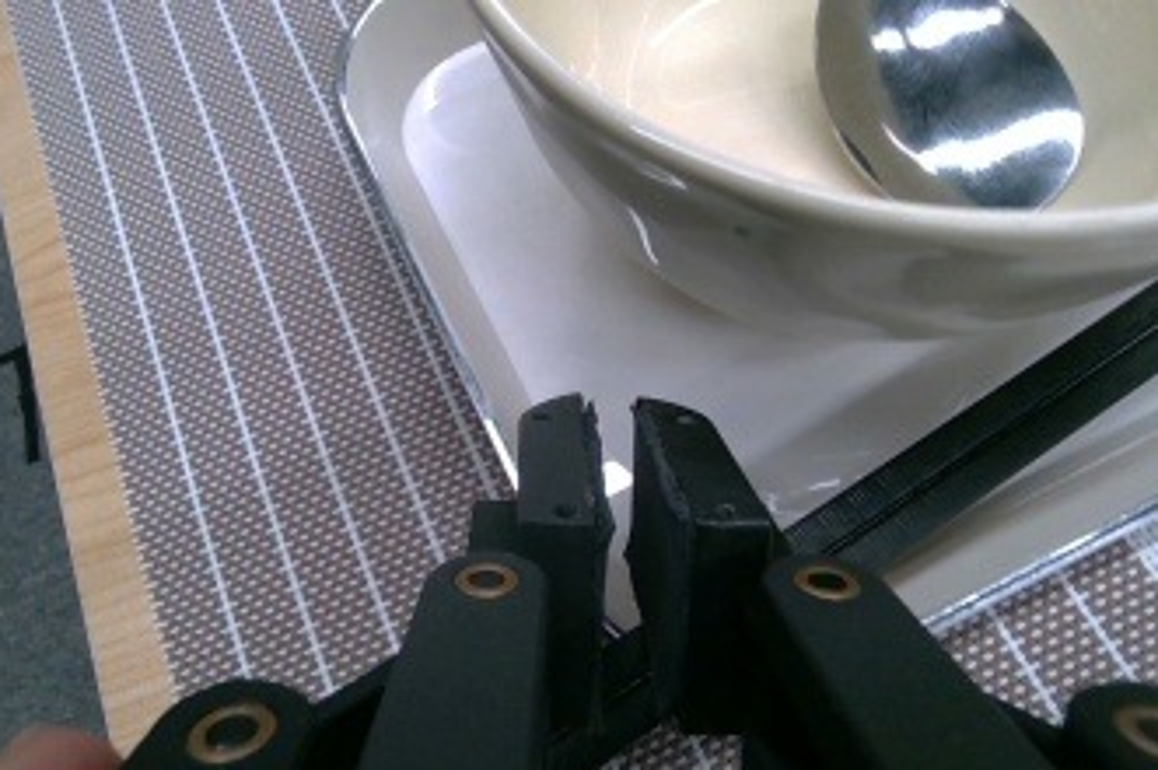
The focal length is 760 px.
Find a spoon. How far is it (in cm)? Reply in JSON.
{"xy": [949, 89], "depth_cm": 11.7}
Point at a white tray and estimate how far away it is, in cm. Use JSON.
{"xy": [502, 264], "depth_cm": 14.7}
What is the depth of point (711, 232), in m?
0.081
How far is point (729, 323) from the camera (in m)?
0.139
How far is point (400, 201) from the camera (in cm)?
14.9
